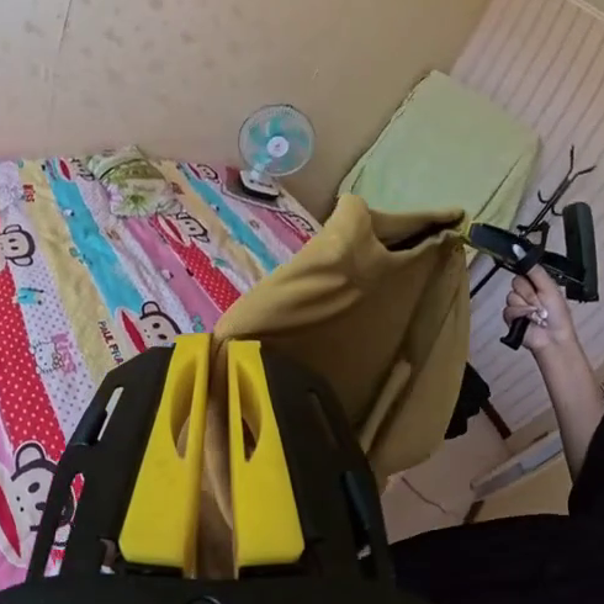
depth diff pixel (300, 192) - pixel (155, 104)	1.11 m
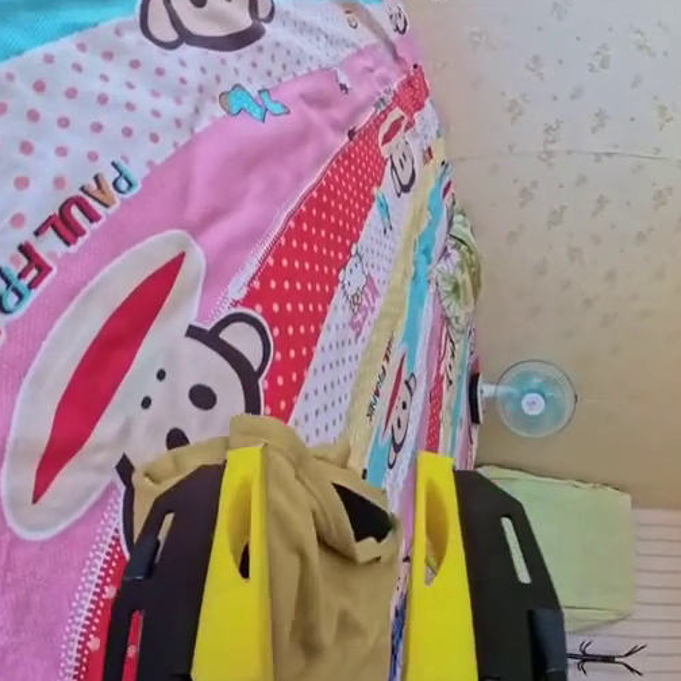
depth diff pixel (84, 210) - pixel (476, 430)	-1.62 m
